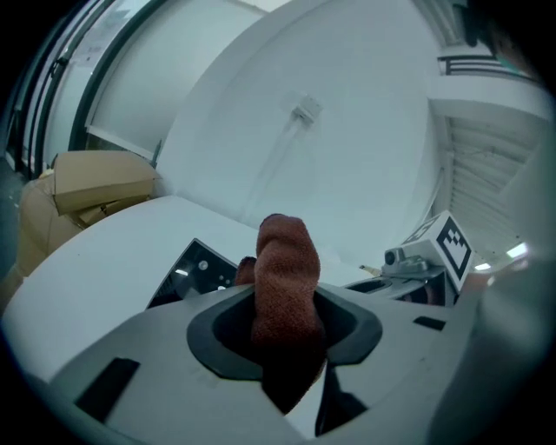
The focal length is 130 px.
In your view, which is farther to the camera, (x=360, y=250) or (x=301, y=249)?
(x=360, y=250)

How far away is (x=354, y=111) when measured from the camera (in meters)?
0.442

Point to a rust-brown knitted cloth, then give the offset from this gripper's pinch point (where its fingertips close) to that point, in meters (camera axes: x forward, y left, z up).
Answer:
[284, 271], offset (-0.028, 0.005, 0.020)

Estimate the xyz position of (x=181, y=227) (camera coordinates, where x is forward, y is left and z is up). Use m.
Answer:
(0.277, 0.244, -0.016)

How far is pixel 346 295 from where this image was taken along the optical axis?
7.7cm

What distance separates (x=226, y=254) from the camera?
30.1 cm

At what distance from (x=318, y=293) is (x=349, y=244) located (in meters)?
0.779

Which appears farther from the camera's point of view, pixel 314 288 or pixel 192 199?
pixel 192 199

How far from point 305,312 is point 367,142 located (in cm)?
75.8

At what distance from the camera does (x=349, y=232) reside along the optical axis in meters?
0.700

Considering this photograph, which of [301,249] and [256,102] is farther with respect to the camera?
[256,102]

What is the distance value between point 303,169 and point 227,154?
11.33 inches

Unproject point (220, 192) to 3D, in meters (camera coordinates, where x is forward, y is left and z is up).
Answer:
(0.437, 0.215, 0.101)

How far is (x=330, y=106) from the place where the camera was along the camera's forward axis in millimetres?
412

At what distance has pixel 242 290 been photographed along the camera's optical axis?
86 millimetres

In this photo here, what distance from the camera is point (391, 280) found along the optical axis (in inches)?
4.45

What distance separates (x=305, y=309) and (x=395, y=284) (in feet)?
0.335

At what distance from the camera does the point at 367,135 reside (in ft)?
1.669
